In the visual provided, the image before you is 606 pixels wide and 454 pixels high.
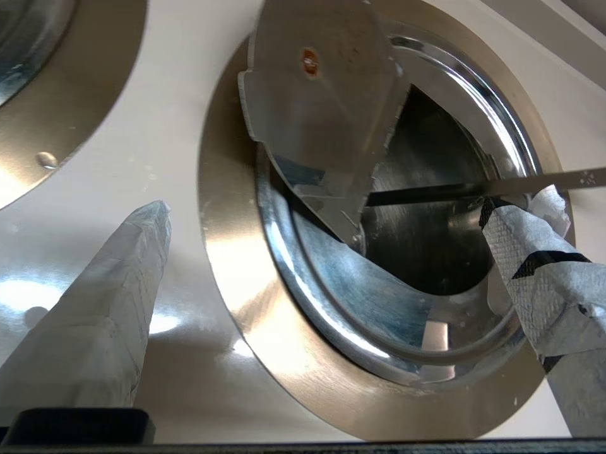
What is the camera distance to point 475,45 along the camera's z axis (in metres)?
0.32

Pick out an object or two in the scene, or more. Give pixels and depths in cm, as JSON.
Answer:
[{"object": "stainless lid", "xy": [319, 113], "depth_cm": 24.0}]

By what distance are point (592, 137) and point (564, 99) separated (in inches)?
1.80

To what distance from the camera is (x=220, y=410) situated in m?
0.20

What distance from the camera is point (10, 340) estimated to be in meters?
0.16

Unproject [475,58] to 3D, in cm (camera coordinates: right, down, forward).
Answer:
(13.3, -13.0, 31.4)

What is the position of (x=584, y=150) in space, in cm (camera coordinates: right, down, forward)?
(25.1, -6.9, 36.5)

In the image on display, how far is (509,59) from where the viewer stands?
1.122ft

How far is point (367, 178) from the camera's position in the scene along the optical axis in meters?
0.25

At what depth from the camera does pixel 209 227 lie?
0.686 feet

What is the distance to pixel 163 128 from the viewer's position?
0.21 meters

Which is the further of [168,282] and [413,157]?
[413,157]

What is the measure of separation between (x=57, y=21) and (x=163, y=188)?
0.296 ft

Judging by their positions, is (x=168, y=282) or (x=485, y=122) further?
(x=485, y=122)

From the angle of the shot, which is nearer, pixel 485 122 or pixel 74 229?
pixel 74 229

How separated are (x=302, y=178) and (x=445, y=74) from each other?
0.492 ft

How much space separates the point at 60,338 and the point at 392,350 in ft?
0.65

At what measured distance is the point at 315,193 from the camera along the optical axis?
232 mm
